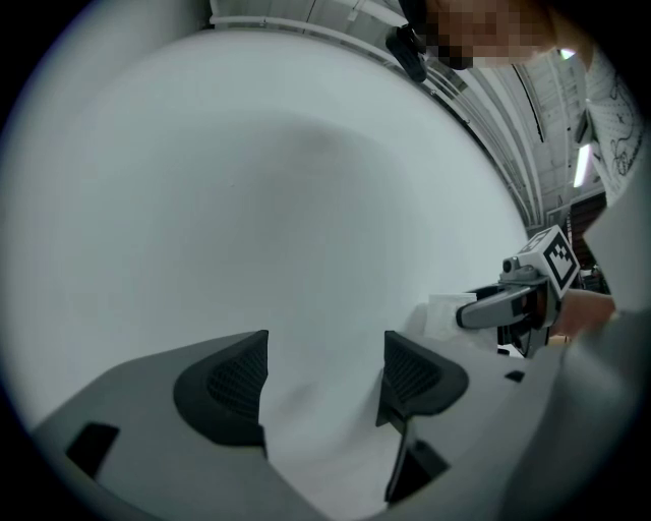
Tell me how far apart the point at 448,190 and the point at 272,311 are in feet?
1.308

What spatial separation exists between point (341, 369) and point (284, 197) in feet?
0.615

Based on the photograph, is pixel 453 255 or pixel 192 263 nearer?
pixel 192 263

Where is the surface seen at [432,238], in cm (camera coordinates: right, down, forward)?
(17.7, -3.5, 22.6)

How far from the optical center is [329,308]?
0.478ft

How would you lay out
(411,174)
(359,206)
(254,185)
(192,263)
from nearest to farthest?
(192,263), (254,185), (359,206), (411,174)

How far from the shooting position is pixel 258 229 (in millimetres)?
137

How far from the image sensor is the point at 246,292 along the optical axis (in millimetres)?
123

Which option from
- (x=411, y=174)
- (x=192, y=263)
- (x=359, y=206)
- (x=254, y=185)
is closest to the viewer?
(x=192, y=263)

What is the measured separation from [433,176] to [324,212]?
27.3 cm

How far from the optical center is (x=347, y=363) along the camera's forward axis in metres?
0.140

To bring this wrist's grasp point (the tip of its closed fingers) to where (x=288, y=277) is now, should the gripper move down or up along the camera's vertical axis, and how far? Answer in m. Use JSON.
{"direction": "up", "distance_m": 0.037}

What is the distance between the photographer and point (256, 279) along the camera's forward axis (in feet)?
0.420

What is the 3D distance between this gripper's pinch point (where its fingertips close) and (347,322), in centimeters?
4.3

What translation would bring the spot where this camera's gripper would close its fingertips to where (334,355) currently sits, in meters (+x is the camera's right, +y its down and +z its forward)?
(-0.001, 0.042, 0.028)

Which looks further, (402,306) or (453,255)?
(453,255)

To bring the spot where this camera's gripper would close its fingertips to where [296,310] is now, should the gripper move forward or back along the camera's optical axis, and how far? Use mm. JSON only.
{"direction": "forward", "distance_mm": 25}

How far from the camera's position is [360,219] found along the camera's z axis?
180 millimetres

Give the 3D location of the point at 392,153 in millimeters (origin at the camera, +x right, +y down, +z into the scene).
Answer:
(117, -191, 231)

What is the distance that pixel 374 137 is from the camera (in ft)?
0.739

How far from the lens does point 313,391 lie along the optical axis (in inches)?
4.82

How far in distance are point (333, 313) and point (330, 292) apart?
2.1cm

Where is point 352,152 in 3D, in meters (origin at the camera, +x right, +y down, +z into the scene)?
(0.038, -0.161, 0.201)

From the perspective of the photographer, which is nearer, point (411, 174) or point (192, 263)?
point (192, 263)

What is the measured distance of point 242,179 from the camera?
0.139 meters

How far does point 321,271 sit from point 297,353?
0.082 metres

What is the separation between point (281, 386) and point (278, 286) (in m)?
0.094
